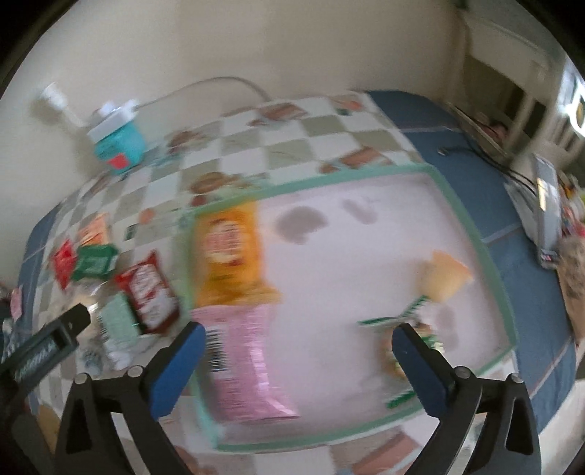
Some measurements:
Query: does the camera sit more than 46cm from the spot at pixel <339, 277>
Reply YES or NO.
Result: NO.
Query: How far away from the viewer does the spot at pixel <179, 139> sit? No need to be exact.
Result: Approx. 37cm.
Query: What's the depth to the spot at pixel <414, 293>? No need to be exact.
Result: Approx. 19cm.
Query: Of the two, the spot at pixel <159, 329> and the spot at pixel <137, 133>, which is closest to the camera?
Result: The spot at pixel <159, 329>.
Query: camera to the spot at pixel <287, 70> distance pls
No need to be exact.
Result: Approx. 35cm.
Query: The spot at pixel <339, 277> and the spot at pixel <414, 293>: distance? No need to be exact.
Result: Approx. 8cm.
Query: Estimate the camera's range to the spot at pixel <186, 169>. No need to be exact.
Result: Approx. 31cm.
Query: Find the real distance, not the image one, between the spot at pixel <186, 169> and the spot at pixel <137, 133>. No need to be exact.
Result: Approx. 19cm.
